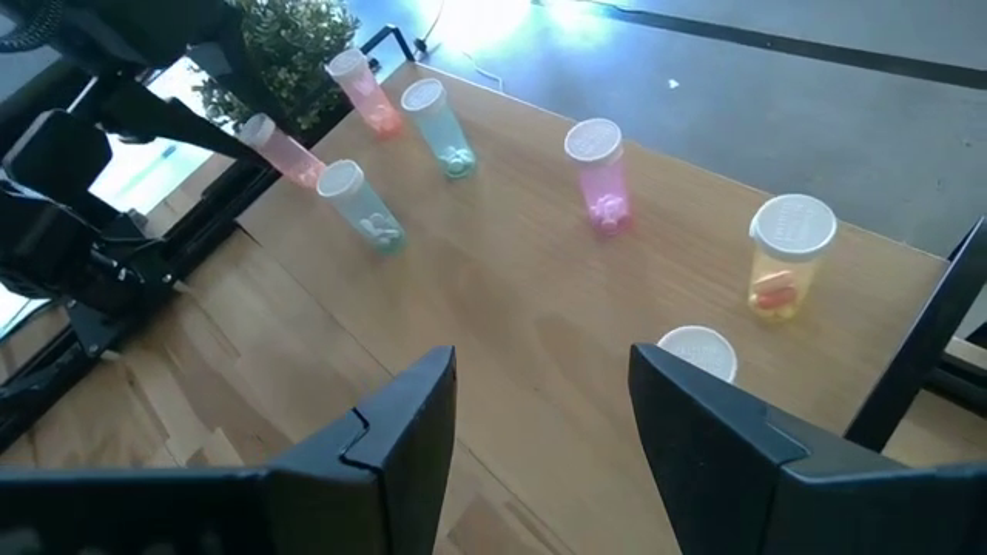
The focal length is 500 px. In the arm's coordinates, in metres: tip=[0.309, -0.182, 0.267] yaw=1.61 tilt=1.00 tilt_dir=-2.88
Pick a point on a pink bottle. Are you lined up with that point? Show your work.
Pink bottle: at (594, 148)
Where the gripper would land if lowered vertically: (629, 486)
Gap right in the picture ≈ 0.011 m (measured parallel to the ground, though from here the point appears left of the landing spot)
Gap up in the picture ≈ 0.132 m
Picture right, in the arm's axes = (cos(yaw), sin(yaw)) = (cos(1.61), sin(1.61)) = (-0.039, 0.999)
Picture up, in the arm's axes = (-sin(yaw), cos(yaw)) = (-0.999, -0.039)
Move = gap right · picture right + gap up · picture up = 0.011 · (-0.039, 0.999) + 0.132 · (-0.999, -0.039) = (-0.132, 0.006) m
New position = tip + move = (0.309, -0.182) + (-0.132, 0.006) = (0.177, -0.176) m
Length of the move = √((-0.132)² + 0.006²) = 0.132 m
Lined up (within 0.02 m)? 0.132 ≥ 0.02, so no
